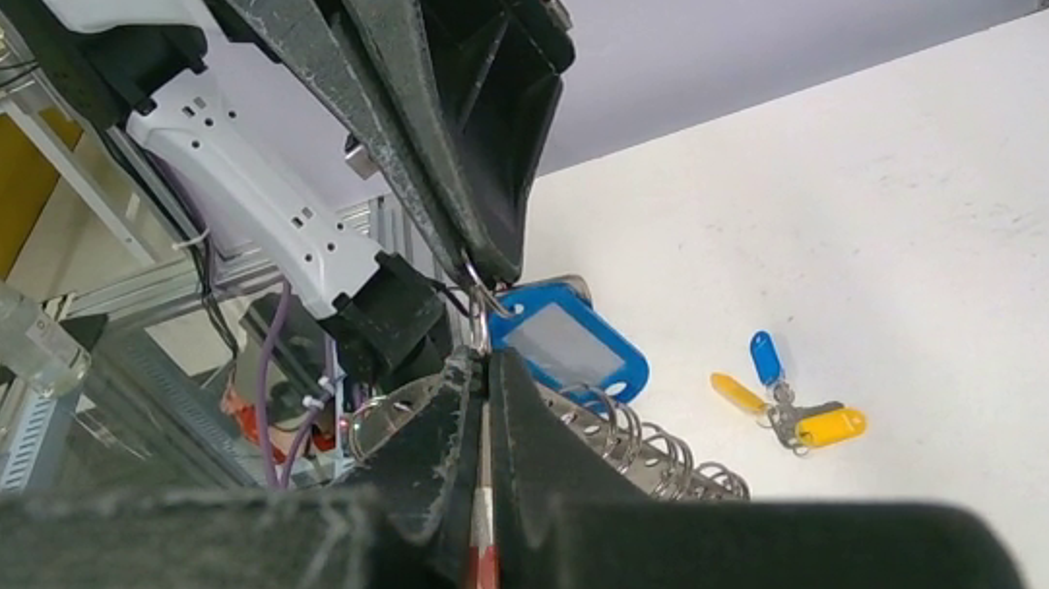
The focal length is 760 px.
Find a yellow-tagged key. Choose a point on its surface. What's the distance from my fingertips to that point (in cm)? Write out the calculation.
Where the fingertips would meet: at (488, 362), depth ~ 14.9 cm
Yellow-tagged key: at (844, 423), depth ~ 52.5 cm
Ahead = object depth - fingertip depth = 52.5 - 14.9 = 37.6 cm
Right of the fingertips ~ 24.6 cm
Down from the fingertips ~ 8.8 cm
Distance = sqrt(ahead**2 + right**2 + down**2) = sqrt(37.6**2 + 24.6**2 + 8.8**2) = 45.8 cm
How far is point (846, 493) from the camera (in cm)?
49.7
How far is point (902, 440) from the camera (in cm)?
51.0
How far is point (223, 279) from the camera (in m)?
0.882
